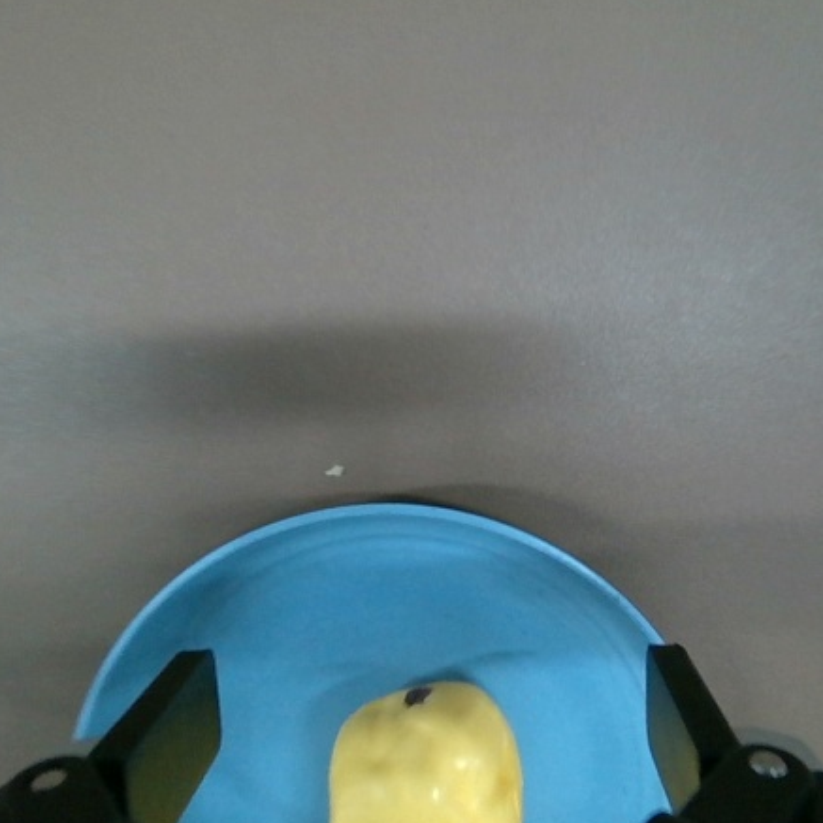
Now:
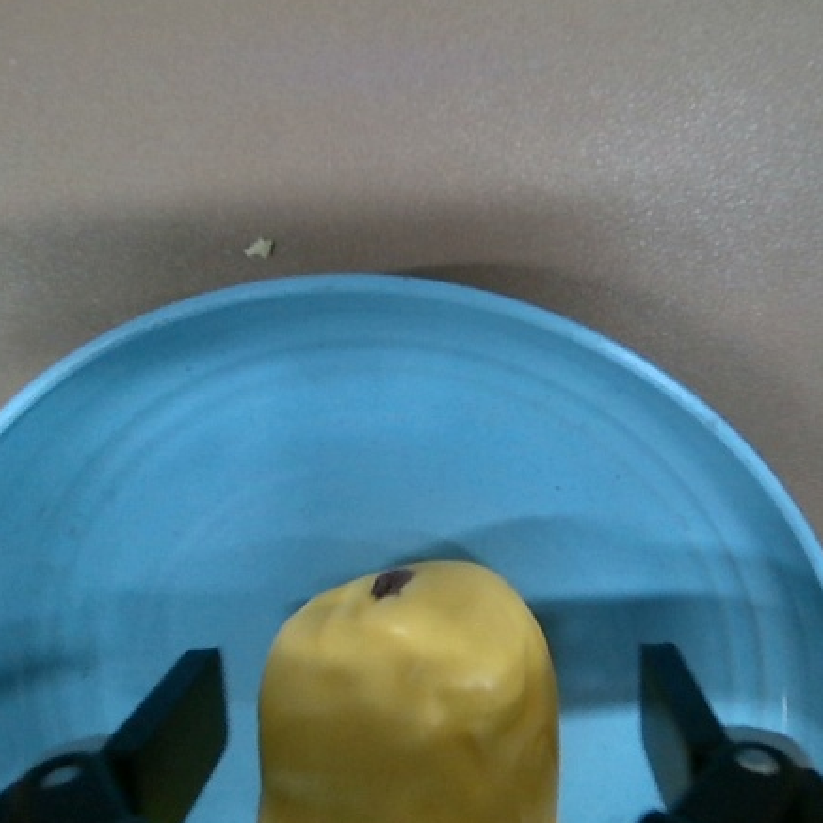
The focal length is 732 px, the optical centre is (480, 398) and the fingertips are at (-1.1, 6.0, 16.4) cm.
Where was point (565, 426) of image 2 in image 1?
[529, 592]
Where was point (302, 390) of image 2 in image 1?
[359, 565]
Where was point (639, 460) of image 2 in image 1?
[576, 618]
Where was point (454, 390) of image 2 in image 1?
[457, 568]
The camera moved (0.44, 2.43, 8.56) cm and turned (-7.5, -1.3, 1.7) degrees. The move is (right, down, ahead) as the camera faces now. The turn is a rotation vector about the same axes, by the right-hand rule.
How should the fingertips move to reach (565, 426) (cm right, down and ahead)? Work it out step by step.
In image 1: (529, 592)
Lens distortion: small
Without the rotation = (529, 592) rotated by (7.5, 1.3, -1.7) degrees = (548, 491)
Parallax in y = 491 - 426 = 65 px
Pixels from centre = 491 - 398 = 93 px
Depth = (focal length * move down - pixels from centre * move ahead) / parallax = (732 * 2.43 - 93 * 8.56) / 65 = (1778.76 - 796.08) / 65 = 982.68 / 65 = 15.1 cm
Right of the camera = (x - centre x) * depth / focal length = (565 - 480) * 15.1 / 732 = 1.8 cm
Down from the camera = (y - centre y) * depth / focal length = (426 - 398) * 15.1 / 732 = 0.6 cm
From the fingertips = (right, down, depth) - fingertips = (1.8, 0.6, 15.1) - (-1.1, 6.0, 16.4) = (2.9, -5.4, -1.3) cm
Between the fingers? no
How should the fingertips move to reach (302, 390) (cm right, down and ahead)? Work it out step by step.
In image 1: (359, 565)
Lens distortion: small
Without the rotation = (359, 565) rotated by (7.5, 1.3, -1.7) degrees = (382, 469)
Parallax in x = 382 - 302 = 80 px
Pixels from centre = 382 - 480 = -98 px
Depth = (focal length * move right - pixels from centre * move ahead) / parallax = (732 * 0.44 - (-98) * 8.56) / 80 = (322.08 - (-838.88)) / 80 = 1160.96 / 80 = 14.5 cm
Right of the camera = (x - centre x) * depth / focal length = (302 - 480) * 14.5 / 732 = -3.5 cm
Down from the camera = (y - centre y) * depth / focal length = (390 - 398) * 14.5 / 732 = -0.2 cm
From the fingertips = (right, down, depth) - fingertips = (-3.5, -0.2, 14.5) - (-1.1, 6.0, 16.4) = (-2.4, -6.2, -1.9) cm
Between the fingers? no
